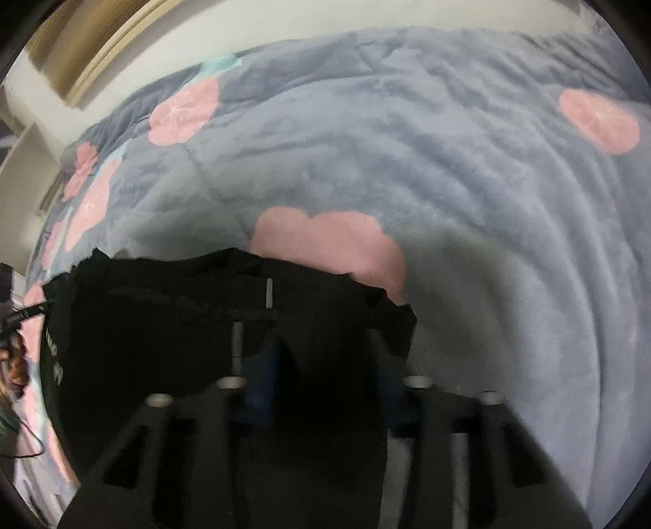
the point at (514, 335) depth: 13.0 cm.
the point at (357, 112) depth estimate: 23.4 cm.
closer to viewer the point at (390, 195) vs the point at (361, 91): The point at (390, 195).
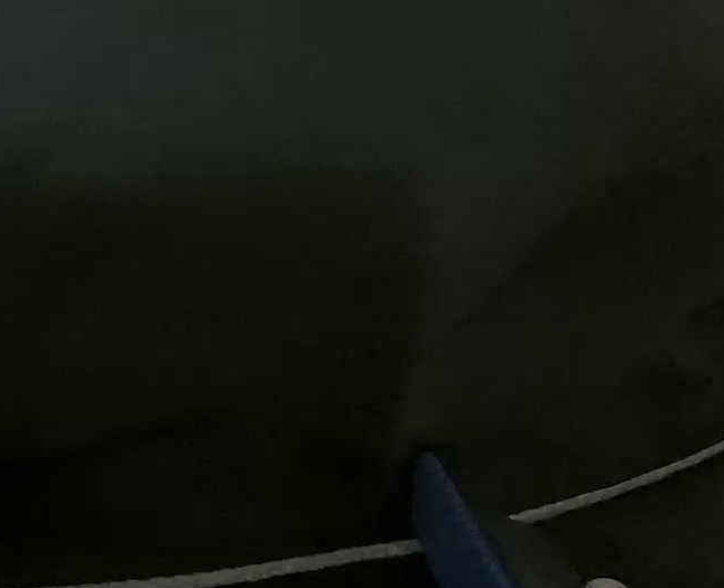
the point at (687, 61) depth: 14.5 cm.
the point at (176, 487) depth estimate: 10.5 cm.
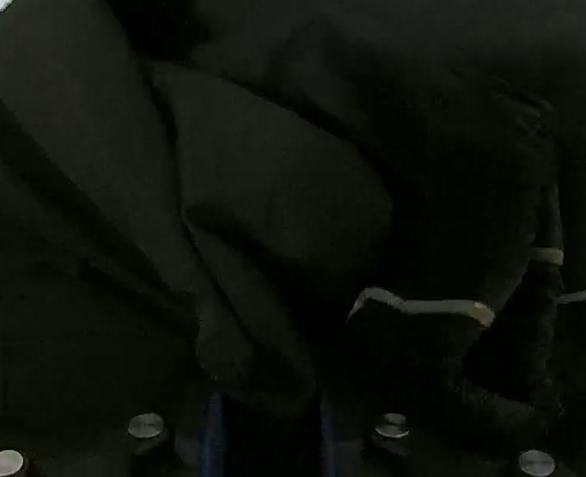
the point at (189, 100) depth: 11.4 cm.
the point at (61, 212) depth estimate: 12.0 cm.
